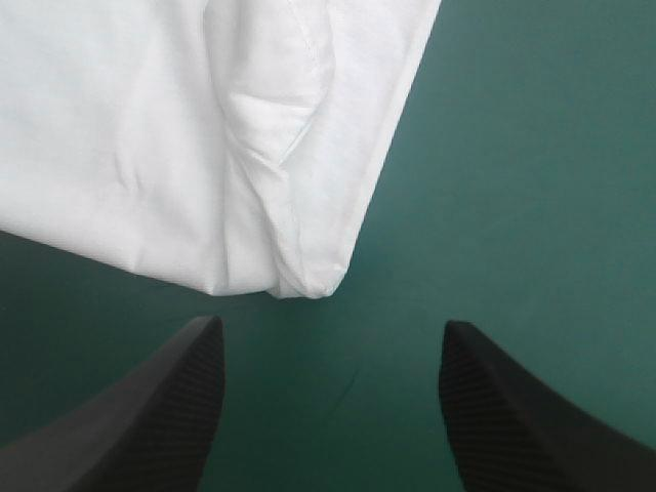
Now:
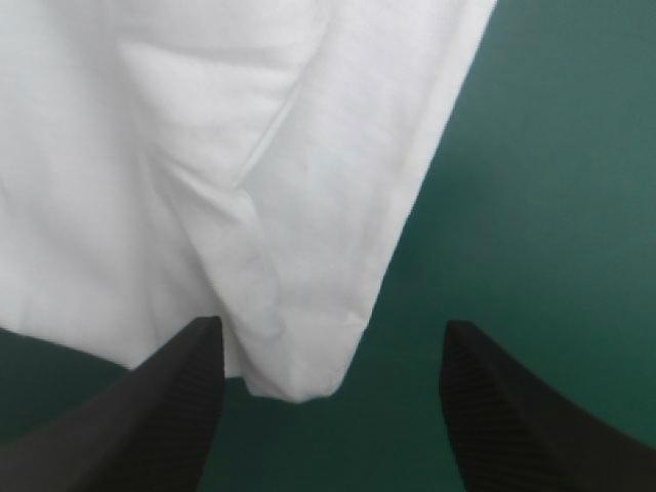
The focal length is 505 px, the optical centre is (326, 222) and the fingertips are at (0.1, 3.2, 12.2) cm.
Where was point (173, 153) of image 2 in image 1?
[252, 143]
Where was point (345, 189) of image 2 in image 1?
[333, 187]
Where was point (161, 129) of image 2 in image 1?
[247, 132]
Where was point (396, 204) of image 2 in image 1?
[361, 196]
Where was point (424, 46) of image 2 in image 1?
[374, 112]
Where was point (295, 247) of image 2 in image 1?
[305, 223]
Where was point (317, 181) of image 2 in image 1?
[317, 184]
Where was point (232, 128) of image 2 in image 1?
[282, 132]
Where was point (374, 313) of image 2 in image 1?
[351, 262]
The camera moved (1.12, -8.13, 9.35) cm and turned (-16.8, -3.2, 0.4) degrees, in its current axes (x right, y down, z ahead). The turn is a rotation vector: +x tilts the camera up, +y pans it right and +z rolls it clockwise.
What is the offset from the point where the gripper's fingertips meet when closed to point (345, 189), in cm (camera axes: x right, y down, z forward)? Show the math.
Match in image 1: (333, 187)
Lens distortion: small
With the camera's turn undone = (333, 187) rotated by (16.8, 3.2, -0.4) degrees = (362, 30)
Shift in y = 30 − 189 = -159 px
Pixels from centre = 30 − 222 = -192 px
Depth = (focal length × move down − pixels from centre × move ahead) / shift = (505 × (-8.13) − (-192) × 9.35) / (-159) = (-4105.65 − (-1795.2)) / (-159) = -2310.45 / (-159) = 14.5 cm
Right of the camera = (x − centre x) × depth / focal length = (345 − 326) × 14.5 / 505 = 0.5 cm
Down from the camera = (y − centre y) × depth / focal length = (189 − 222) × 14.5 / 505 = -0.9 cm
From the fingertips = (right, down, depth) − fingertips = (0.5, -0.9, 14.5) − (0.1, 3.2, 12.2) = (0.4, -4.1, 2.3) cm
Between the fingers? no
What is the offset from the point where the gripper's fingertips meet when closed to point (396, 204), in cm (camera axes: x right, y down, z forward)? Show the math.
Match in image 1: (361, 196)
Lens distortion: small
With the camera's turn undone = (361, 196) rotated by (16.8, 3.2, -0.4) degrees = (392, 40)
Shift in y = 40 − 204 = -164 px
Pixels from centre = 40 − 222 = -182 px
Depth = (focal length × move down − pixels from centre × move ahead) / shift = (505 × (-8.13) − (-182) × 9.35) / (-164) = (-4105.65 − (-1701.7)) / (-164) = -2403.95 / (-164) = 14.7 cm
Right of the camera = (x − centre x) × depth / focal length = (396 − 326) × 14.7 / 505 = 2.0 cm
Down from the camera = (y − centre y) × depth / focal length = (204 − 222) × 14.7 / 505 = -0.5 cm
From the fingertips = (right, down, depth) − fingertips = (2.0, -0.5, 14.7) − (0.1, 3.2, 12.2) = (1.9, -3.7, 2.5) cm
Between the fingers? no
